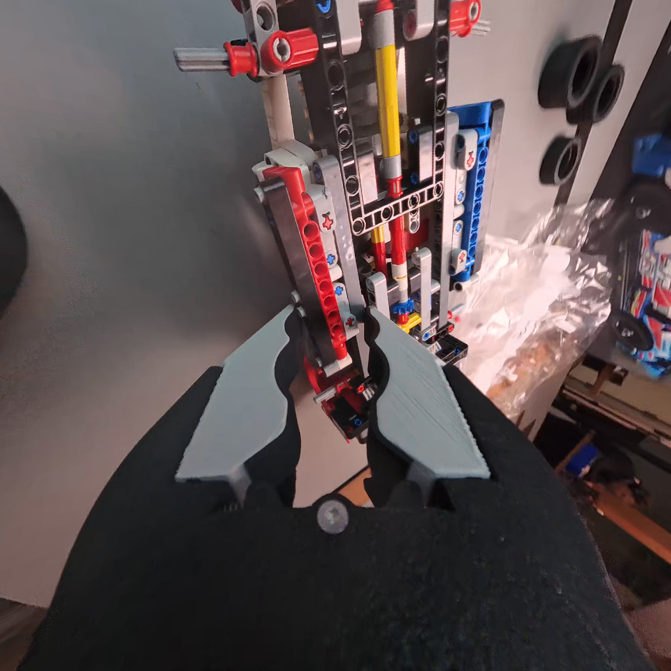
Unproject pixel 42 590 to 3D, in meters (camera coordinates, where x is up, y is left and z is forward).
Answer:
(-0.175, 0.201, 0.193)

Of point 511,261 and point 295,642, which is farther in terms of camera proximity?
point 511,261

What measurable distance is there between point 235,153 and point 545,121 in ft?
0.927

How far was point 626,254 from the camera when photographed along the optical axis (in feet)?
1.154

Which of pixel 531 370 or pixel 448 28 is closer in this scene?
pixel 448 28

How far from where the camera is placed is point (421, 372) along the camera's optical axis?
9.1 cm

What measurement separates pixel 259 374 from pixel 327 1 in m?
0.111

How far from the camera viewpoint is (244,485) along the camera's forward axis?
0.209ft

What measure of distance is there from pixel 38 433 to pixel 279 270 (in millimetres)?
156

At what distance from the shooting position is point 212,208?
0.146 metres

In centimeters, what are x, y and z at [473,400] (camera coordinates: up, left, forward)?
(-1.9, -4.0, 8.1)

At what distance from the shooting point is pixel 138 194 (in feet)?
0.418

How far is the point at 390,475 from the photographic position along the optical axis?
7.2 centimetres

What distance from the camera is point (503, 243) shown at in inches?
10.61

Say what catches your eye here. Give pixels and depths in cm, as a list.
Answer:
- multicoloured brick-built chassis (392, 203): 11.9 cm

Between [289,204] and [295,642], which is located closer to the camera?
[295,642]

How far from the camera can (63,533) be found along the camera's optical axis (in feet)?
0.598

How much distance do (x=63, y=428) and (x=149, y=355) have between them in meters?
0.058
